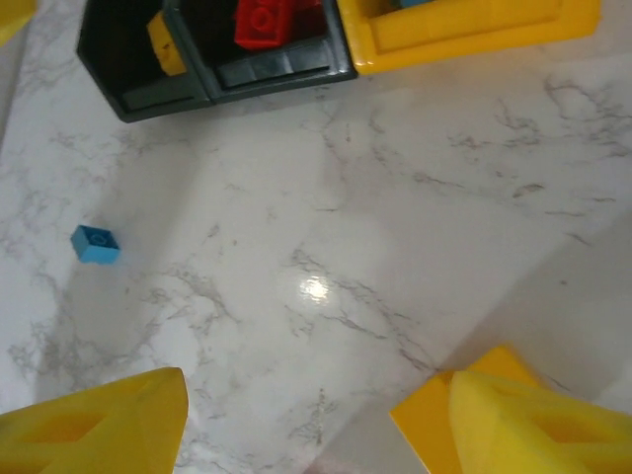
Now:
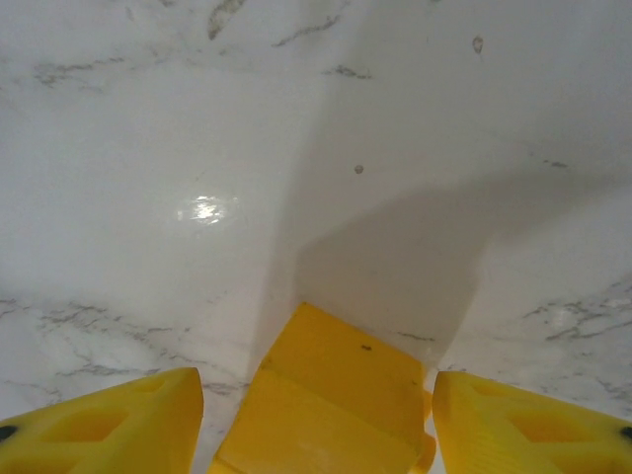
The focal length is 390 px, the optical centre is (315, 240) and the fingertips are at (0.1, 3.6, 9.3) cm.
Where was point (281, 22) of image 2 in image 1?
[554, 205]
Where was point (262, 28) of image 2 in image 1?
[542, 203]
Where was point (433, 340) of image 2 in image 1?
[568, 390]
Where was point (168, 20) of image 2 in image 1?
[496, 181]
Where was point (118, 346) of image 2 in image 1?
[369, 314]
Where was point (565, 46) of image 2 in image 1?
out of view
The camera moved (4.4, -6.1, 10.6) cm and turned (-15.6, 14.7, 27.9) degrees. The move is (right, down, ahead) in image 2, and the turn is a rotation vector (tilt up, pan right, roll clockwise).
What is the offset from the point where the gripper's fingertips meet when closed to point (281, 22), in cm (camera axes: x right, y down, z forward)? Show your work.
In image 1: (554, 205)
Lens distortion: small
Corrected for the turn = (554, 205) rotated by (15.6, -14.7, -27.9) degrees = (384, 20)
Parallax in x = 384 - 281 = 103 px
Pixels from centre = 384 - 315 = 69 px
Depth = (focal length * move right - pixels from centre * move ahead) / parallax = (390 * 4.4 - 69 * 10.6) / 103 = (1716 - 731.4) / 103 = 984.6 / 103 = 9.6 cm
Right of the camera = (x - centre x) * depth / focal length = (281 - 315) * 9.6 / 390 = -0.8 cm
Down from the camera = (y - centre y) * depth / focal length = (22 - 240) * 9.6 / 390 = -5.4 cm
Offset = (right, down, depth) - fingertips = (-0.8, -5.4, 9.6) - (0.1, 3.6, 9.3) = (-0.9, -9.0, 0.3) cm
Is that point where the fingertips would close? no
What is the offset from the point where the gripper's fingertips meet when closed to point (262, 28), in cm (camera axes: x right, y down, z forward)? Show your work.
In image 1: (542, 203)
Lens distortion: small
Corrected for the turn = (542, 203) rotated by (15.6, -14.7, -27.9) degrees = (374, 22)
Parallax in x = 374 - 262 = 112 px
Pixels from centre = 374 - 315 = 59 px
Depth = (focal length * move right - pixels from centre * move ahead) / parallax = (390 * 4.4 - 59 * 10.6) / 112 = (1716 - 625.4) / 112 = 1090.6 / 112 = 9.7 cm
Right of the camera = (x - centre x) * depth / focal length = (262 - 315) * 9.7 / 390 = -1.3 cm
Down from the camera = (y - centre y) * depth / focal length = (28 - 240) * 9.7 / 390 = -5.3 cm
Offset = (right, down, depth) - fingertips = (-1.3, -5.3, 9.7) - (0.1, 3.6, 9.3) = (-1.4, -8.9, 0.4) cm
Is that point where the fingertips would close? no
